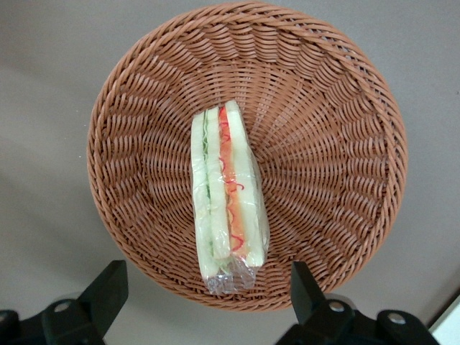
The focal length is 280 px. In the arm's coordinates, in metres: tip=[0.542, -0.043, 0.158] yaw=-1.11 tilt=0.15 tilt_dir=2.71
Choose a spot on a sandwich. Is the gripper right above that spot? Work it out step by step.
Sandwich: pixel (226, 208)
Going straight down, the gripper lands at: (221, 234)
Error right in the picture ~ 0.002 m
Error up in the picture ~ 0.015 m
Picture right, in the arm's axes = (cos(yaw), sin(yaw)) = (cos(-1.11), sin(-1.11)) = (0.445, -0.896)
Picture up, in the arm's axes = (-sin(yaw), cos(yaw)) = (0.896, 0.445)
Move = error right * picture right + error up * picture up = 0.002 * (0.445, -0.896) + 0.015 * (0.896, 0.445) = (0.014, 0.005) m
Target = tip + move = (0.542, -0.043) + (0.014, 0.005) = (0.556, -0.038) m
Distance to move = sqrt(0.014**2 + 0.005**2) = 0.015 m
Lined up (within 0.02 m)? 0.015 < 0.02, so yes
